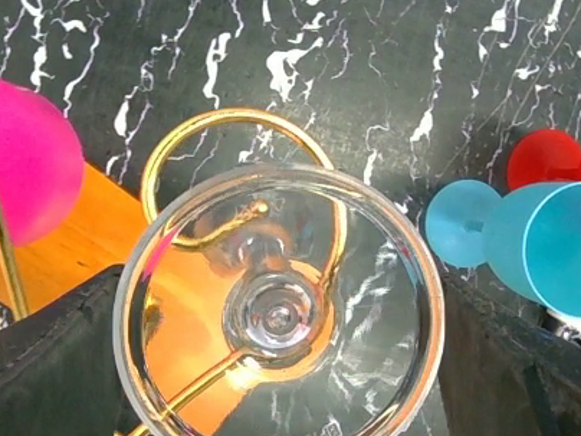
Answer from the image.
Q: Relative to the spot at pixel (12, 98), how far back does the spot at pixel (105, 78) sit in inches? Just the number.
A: 8.7
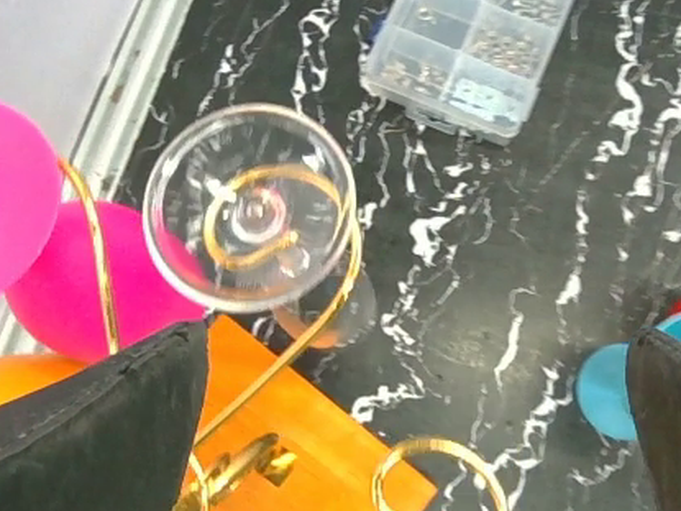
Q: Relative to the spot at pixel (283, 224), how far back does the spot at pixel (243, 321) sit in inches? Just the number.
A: 13.3
